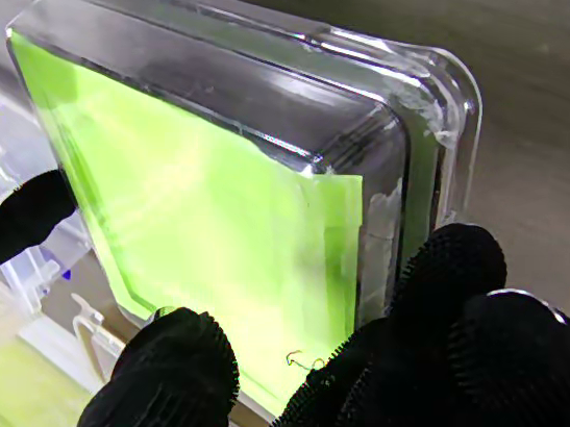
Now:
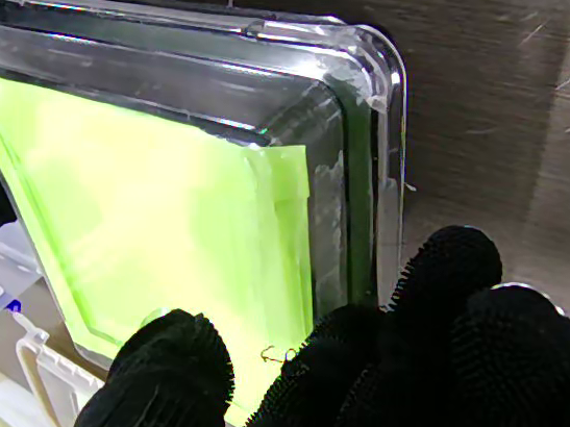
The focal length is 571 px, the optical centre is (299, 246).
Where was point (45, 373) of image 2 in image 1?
[99, 346]
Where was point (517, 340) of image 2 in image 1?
on the gripper
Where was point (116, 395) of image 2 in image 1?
on the gripper
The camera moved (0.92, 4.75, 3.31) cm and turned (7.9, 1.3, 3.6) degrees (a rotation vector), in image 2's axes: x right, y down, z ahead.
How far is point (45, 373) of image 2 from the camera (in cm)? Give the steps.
In image 1: (99, 346)
Lens distortion: small
Corrected for the turn = (99, 346) rotated by (-7.9, -1.3, -3.6) degrees = (86, 444)
Shift in y = 444 − 373 = 71 px
Pixels from centre = 444 − 246 = 198 px
Depth = (focal length × move down − pixels from centre × move ahead) / shift = (571 × 4.75 − 198 × 3.31) / 71 = (2712.25 − 655.38) / 71 = 2056.87 / 71 = 29.0 cm
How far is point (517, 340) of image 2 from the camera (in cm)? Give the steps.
In image 1: it moves with the camera, so can't triangulate
Depth by eye ≈ 9.8 cm
